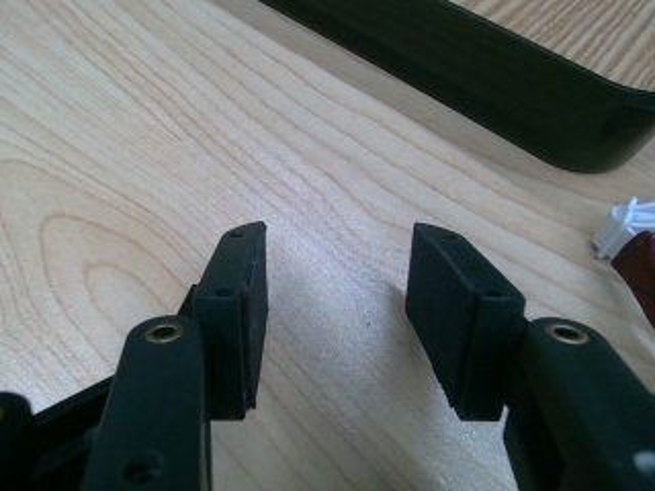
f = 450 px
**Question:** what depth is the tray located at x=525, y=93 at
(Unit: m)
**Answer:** Approx. 0.125 metres.

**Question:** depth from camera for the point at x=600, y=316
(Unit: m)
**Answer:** Approx. 0.112 metres.

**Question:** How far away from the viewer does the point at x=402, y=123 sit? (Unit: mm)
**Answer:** Approx. 142 millimetres.

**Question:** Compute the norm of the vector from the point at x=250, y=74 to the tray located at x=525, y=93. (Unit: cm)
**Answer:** Approx. 8.6 centimetres.

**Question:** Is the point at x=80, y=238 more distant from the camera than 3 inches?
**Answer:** Yes.

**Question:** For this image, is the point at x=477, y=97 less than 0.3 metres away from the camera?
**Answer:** Yes.

